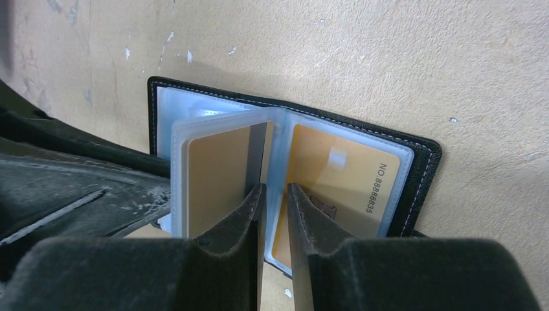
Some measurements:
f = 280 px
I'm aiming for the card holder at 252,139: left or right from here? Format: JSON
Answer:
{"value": "left"}
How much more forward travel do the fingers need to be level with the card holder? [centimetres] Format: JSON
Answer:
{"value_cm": 1.0}
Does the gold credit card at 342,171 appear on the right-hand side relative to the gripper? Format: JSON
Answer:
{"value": true}
